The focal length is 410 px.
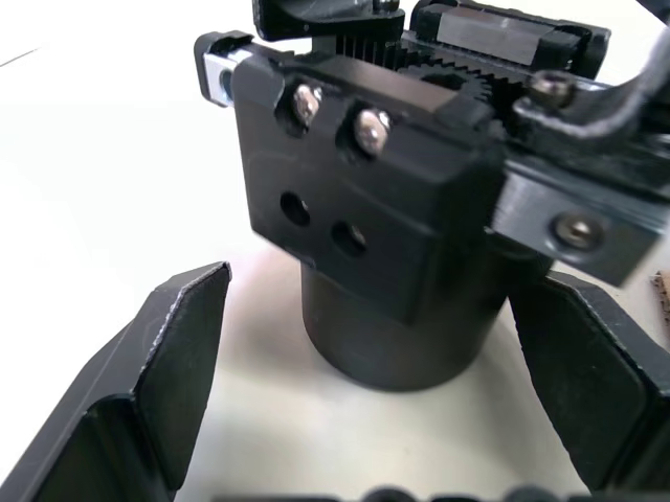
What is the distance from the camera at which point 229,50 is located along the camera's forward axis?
0.072 meters

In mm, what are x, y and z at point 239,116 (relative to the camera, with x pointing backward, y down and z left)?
(-61, -19, 14)

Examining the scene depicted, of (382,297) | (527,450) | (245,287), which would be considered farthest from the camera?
(245,287)

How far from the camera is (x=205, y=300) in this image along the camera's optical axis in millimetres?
85

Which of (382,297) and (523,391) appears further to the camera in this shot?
(523,391)

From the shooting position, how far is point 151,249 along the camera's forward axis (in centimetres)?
12.1

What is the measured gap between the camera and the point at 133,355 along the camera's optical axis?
0.202 ft

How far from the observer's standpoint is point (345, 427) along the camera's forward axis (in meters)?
0.087

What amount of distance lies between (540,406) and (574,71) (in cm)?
6.9

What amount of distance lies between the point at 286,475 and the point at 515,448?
47 mm

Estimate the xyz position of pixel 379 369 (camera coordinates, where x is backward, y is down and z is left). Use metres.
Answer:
(-0.087, 0.026, -0.009)

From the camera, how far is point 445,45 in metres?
0.077

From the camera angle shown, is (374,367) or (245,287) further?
(245,287)

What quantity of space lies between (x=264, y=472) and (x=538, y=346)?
6.0 centimetres

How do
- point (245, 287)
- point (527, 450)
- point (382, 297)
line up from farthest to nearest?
point (245, 287) > point (527, 450) > point (382, 297)

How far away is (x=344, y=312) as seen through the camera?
79mm

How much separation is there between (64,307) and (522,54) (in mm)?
118

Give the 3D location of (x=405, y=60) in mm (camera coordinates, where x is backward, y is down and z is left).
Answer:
(-75, -34, -13)

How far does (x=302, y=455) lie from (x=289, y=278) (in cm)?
4.6

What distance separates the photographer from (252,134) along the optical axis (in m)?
0.061

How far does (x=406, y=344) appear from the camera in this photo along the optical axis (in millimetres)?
79

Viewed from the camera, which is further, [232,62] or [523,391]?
[523,391]

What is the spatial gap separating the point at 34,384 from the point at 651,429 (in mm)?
115
